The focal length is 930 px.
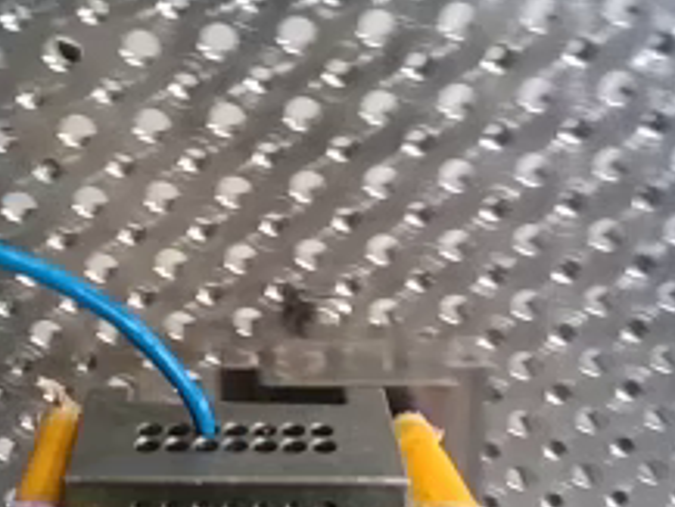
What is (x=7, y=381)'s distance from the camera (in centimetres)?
27.2

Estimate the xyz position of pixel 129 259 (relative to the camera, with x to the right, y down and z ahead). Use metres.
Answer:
(-0.059, 0.002, 0.260)

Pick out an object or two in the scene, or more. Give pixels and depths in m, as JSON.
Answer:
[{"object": "connector", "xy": [237, 465], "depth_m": 0.112}]

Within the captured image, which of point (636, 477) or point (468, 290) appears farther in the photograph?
point (636, 477)

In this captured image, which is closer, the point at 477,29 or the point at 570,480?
the point at 477,29

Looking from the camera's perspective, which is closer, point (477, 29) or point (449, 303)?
point (477, 29)

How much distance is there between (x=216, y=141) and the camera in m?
0.248

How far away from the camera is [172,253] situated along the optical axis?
26.0 cm

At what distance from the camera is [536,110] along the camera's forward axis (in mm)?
252

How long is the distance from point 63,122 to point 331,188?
0.074m

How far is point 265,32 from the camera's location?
23.9 centimetres

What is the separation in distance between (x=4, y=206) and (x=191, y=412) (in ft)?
0.506

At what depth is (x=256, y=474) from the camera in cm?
11.0

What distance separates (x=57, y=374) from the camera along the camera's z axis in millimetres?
273

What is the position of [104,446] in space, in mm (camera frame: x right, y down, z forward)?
(-29, 24, 113)

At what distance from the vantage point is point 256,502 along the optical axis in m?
0.110

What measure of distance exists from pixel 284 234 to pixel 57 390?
85mm

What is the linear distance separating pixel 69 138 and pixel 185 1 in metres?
0.047
